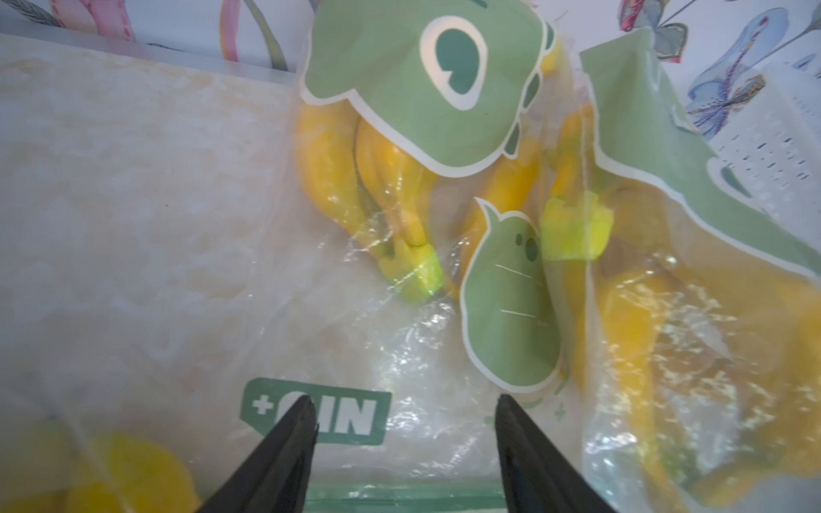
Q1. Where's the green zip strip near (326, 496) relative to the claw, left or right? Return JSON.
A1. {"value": "left"}

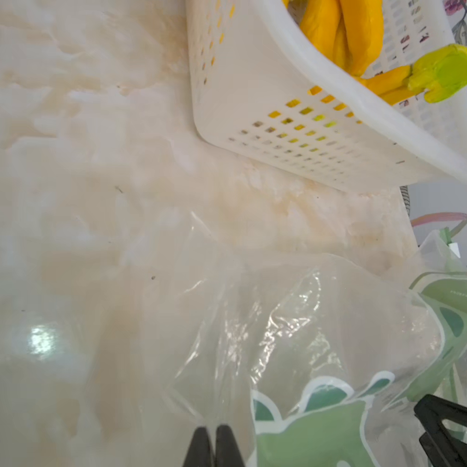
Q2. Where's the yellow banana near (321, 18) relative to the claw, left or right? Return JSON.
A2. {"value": "right"}

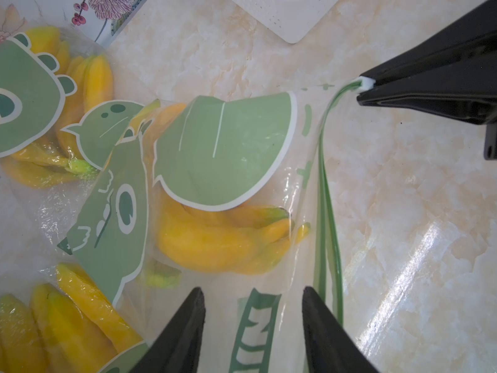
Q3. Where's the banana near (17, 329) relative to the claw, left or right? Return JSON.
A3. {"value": "left"}

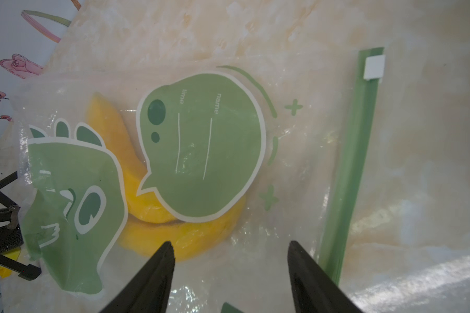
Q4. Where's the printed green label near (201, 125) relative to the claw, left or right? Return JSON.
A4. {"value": "left"}

